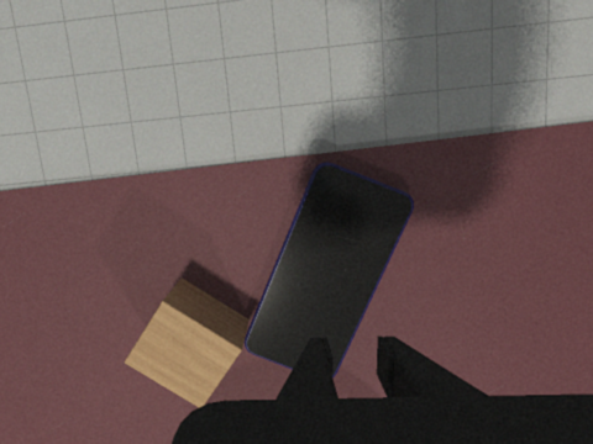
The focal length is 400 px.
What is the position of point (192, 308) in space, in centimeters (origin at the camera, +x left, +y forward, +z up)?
(6.5, 24.3, -5.4)

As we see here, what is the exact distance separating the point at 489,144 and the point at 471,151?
0.46 inches

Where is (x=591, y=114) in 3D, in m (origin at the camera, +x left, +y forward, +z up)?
(-0.181, 0.261, 0.067)

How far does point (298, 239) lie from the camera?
0.260 meters

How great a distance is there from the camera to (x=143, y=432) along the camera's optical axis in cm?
29.3

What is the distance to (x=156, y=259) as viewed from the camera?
0.269 metres

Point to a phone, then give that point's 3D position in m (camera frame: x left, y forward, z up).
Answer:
(328, 265), at (-0.020, 0.264, -0.029)

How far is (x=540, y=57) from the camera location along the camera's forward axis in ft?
0.834

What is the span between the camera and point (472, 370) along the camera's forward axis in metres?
0.289

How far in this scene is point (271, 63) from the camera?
251mm

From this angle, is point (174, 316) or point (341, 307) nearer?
point (174, 316)

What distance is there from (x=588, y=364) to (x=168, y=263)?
296 mm

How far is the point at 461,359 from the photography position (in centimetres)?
28.7

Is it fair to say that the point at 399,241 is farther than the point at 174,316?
Yes

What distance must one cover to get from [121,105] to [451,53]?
209mm

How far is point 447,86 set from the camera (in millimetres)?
256

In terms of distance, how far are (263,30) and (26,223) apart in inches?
8.04

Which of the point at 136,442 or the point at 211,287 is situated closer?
the point at 211,287

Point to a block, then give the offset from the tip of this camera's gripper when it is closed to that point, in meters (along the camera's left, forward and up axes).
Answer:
(189, 343), offset (0.085, 0.077, -0.020)
